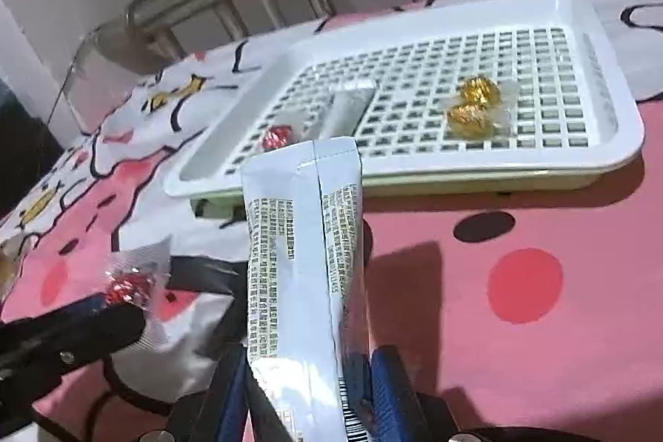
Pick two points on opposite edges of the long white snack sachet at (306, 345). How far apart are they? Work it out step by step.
True size ~ 3.2 cm
Endpoints: (248, 352), (367, 338)
Size in the image = sqrt((367 - 248)**2 + (352 - 338)**2) = 120 px
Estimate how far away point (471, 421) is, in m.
0.156
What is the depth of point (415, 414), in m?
0.088
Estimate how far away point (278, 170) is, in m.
0.154
